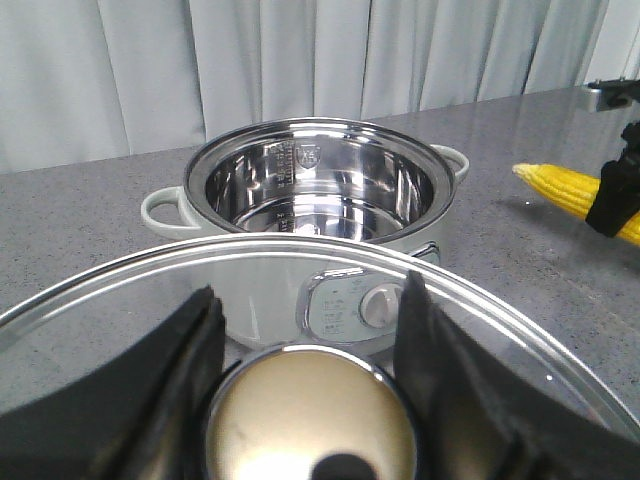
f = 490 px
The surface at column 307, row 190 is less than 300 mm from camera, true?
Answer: no
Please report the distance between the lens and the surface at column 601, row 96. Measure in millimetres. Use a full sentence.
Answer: The distance between the lens and the surface at column 601, row 96 is 473 mm.
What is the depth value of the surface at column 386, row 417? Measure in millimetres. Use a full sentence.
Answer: From the viewpoint of this photo, the surface at column 386, row 417 is 97 mm away.
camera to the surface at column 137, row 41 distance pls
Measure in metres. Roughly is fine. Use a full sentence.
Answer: From where the picture was taken, the surface at column 137, row 41 is about 0.67 m away.
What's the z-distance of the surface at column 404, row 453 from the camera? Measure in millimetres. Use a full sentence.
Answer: Relative to the camera, the surface at column 404, row 453 sits at a depth of 92 mm.
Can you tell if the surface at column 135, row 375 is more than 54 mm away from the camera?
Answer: yes
